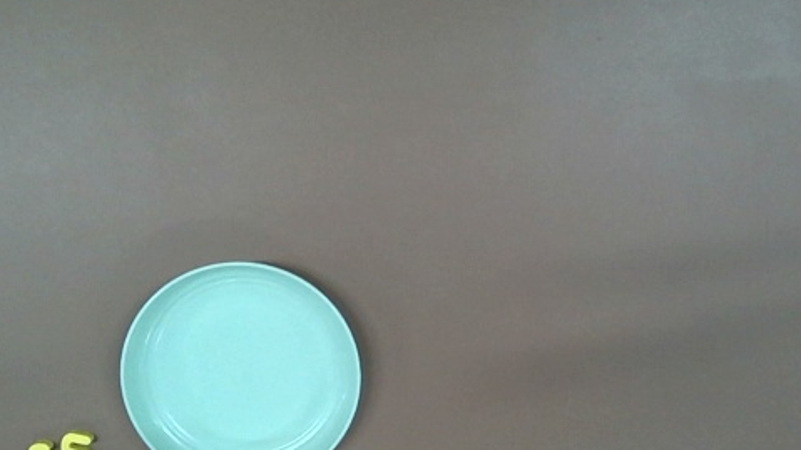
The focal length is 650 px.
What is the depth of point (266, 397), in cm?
56.8
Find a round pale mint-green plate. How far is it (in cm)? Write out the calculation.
Pixel: (239, 370)
Edges: (121, 375), (360, 375)
Span in pixels = 360 - 121 = 239 px
Real span ≈ 19.8 cm
Distance from the camera = focal length * real span / span in pixels = 650 * 19.8 / 239 = 53.8 cm
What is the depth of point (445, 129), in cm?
53.7
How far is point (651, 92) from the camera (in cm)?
54.2
